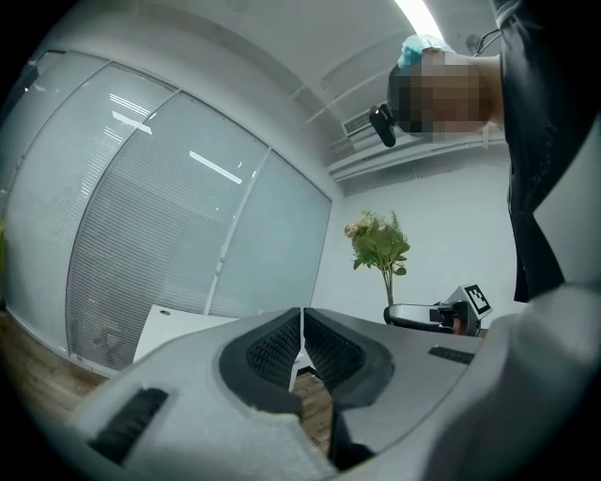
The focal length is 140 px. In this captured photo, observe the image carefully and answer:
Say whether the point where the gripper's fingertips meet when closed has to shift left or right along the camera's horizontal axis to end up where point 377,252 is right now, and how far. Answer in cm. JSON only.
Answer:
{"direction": "right", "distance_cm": 13.1}

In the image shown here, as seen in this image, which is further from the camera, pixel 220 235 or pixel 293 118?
pixel 293 118

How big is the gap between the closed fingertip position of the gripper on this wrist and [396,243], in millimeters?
222

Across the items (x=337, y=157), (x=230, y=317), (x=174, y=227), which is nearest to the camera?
(x=174, y=227)

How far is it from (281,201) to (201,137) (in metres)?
0.96

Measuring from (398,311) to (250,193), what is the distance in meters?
1.32

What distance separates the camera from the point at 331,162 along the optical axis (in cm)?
213.5

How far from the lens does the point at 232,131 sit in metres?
1.09

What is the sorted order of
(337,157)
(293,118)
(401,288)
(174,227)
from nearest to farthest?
(174,227), (401,288), (293,118), (337,157)

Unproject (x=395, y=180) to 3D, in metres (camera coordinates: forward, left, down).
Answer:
(1.766, -1.382, -0.862)

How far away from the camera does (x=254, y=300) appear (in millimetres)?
1180

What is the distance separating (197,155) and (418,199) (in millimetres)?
2370

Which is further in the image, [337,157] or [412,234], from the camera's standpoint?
[337,157]

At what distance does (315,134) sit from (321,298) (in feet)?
7.78

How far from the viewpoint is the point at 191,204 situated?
34.65 inches

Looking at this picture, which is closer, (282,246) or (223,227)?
(223,227)

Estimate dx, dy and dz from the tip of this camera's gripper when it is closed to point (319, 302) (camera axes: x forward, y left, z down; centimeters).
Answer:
(156.6, -22.2, 72.7)

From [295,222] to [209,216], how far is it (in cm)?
87.5

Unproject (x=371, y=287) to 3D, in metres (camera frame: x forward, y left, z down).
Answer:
(1.403, -0.759, 0.524)

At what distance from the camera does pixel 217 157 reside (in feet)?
3.31

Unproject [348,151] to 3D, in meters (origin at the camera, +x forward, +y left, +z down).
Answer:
(2.026, -0.772, -1.430)

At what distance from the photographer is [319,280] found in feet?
5.73

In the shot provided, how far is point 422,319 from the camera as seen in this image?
0.14m

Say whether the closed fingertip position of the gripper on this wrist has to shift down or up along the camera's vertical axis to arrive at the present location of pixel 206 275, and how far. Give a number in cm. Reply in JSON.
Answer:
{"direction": "down", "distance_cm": 21.8}

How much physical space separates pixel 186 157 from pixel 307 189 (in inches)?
52.40

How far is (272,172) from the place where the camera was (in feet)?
4.57

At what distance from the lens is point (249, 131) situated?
1.19 m
